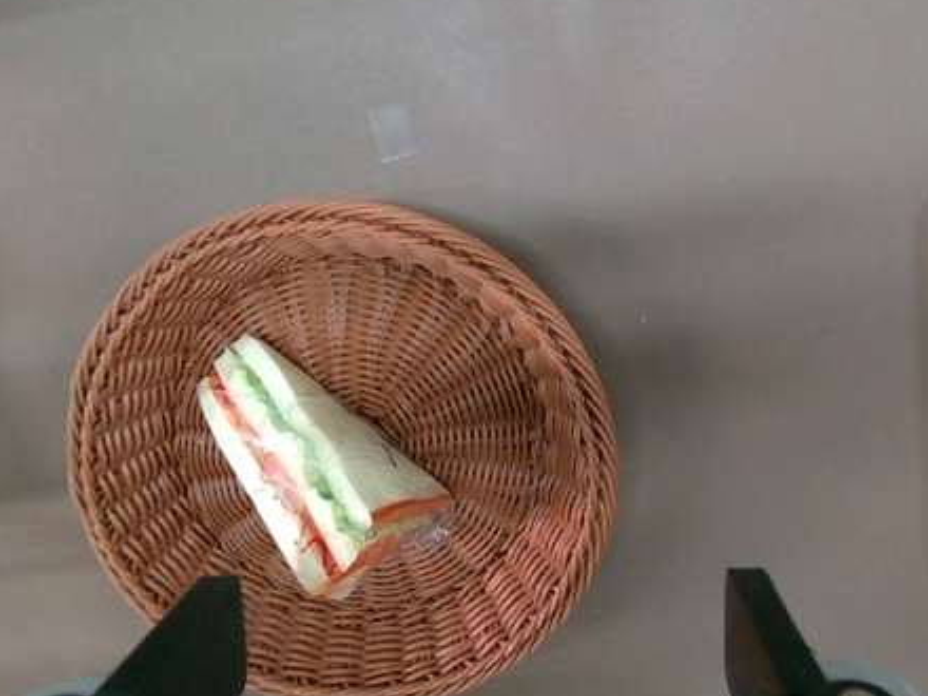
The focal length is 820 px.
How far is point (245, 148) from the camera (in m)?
0.46
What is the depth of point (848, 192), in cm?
45.6
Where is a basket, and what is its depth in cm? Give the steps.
Location: (492, 368)
Opposite edges: (114, 298), (575, 602)
Span in the image = sqrt((575 - 114)**2 + (602 - 298)**2) = 552 px
Actual span ~ 29.3 cm
Distance from the camera = focal length * actual span / span in the image = 820 * 29.3 / 552 = 43.5 cm
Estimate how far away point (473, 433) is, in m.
0.48
